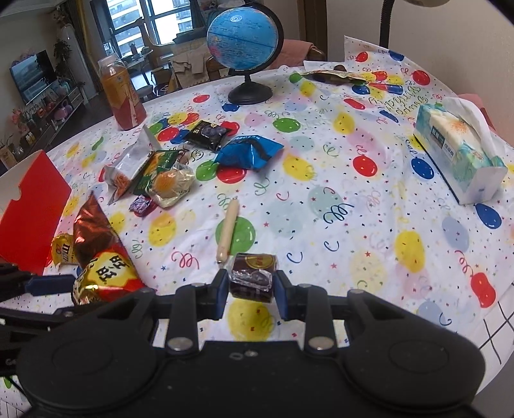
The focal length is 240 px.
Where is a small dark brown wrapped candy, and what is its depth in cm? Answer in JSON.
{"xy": [252, 276], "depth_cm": 14.1}
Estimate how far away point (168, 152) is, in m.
0.343
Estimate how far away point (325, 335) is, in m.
0.060
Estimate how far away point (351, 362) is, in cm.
4.7
